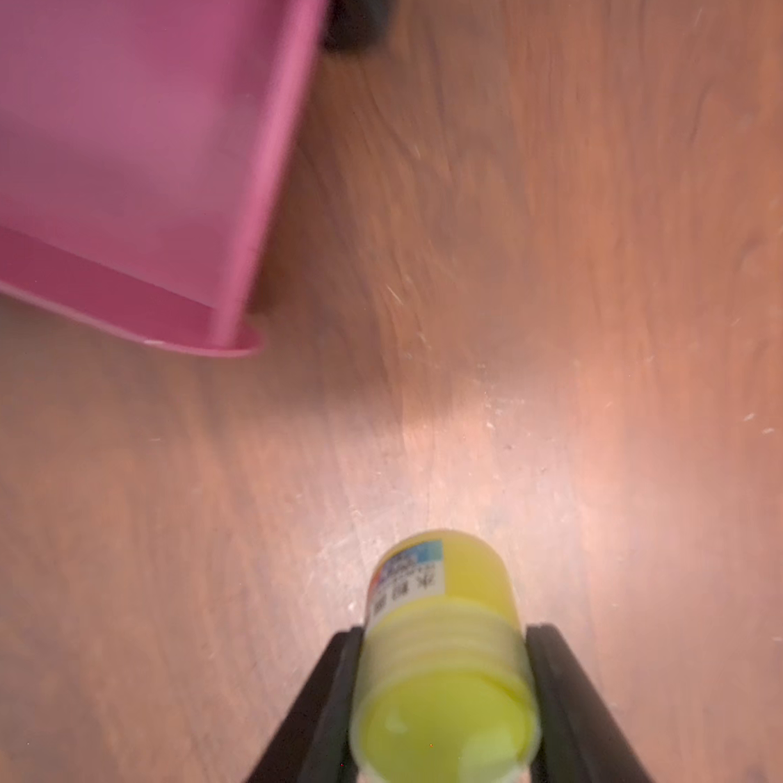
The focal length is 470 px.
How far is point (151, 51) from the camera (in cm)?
14.3
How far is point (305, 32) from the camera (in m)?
0.108
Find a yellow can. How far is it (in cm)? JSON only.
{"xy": [446, 723], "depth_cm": 6.6}
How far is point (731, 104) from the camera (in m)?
0.163
